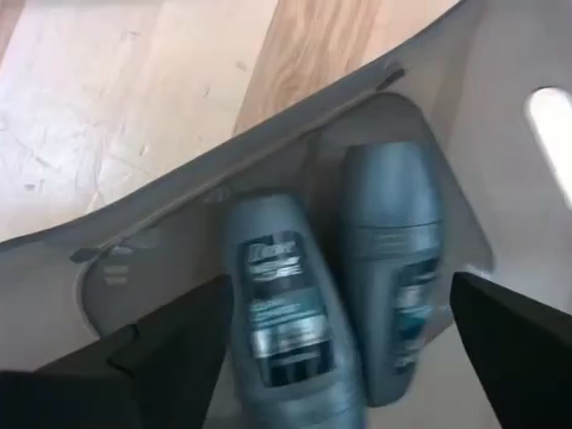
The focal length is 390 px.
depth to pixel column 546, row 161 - 21 centimeters.
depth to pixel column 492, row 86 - 20 centimeters.
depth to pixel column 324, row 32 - 18 centimeters.
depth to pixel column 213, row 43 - 17 centimeters.
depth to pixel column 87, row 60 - 16 centimeters.
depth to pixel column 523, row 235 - 21 centimeters.
